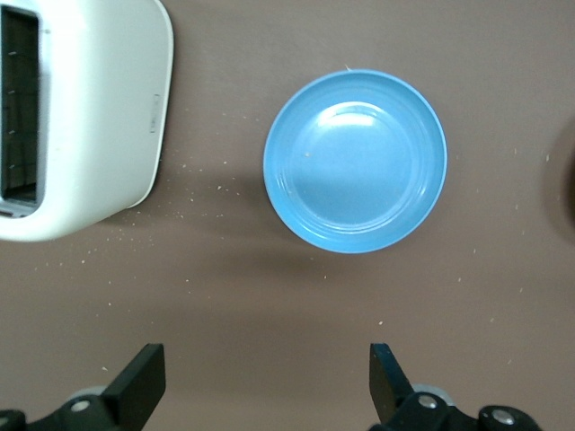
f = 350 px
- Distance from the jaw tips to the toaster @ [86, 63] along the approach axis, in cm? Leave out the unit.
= 7.8
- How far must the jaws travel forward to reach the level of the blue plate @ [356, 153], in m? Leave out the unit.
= 0.239
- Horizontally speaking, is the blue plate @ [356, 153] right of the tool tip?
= yep
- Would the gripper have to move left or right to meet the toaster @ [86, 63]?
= left
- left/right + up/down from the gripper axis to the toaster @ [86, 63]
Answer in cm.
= left by 12.5, up by 16.0
